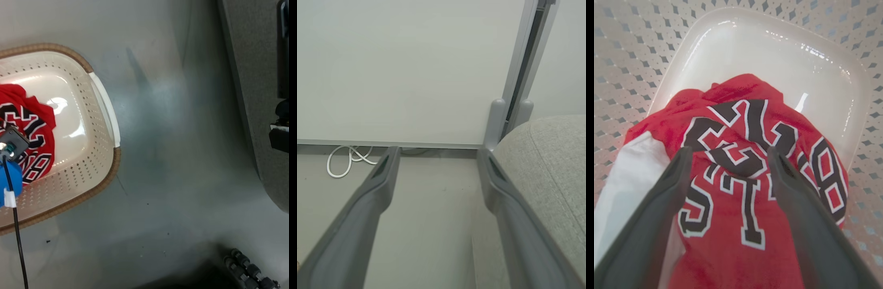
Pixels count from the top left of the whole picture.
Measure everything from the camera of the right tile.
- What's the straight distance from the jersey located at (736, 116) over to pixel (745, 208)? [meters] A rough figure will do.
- approx. 0.07 meters
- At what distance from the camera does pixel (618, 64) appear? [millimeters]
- approx. 127 millimeters
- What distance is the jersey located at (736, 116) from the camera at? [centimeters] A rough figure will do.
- approx. 15 centimeters
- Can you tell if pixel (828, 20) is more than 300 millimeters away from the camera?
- no
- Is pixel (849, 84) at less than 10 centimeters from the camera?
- no
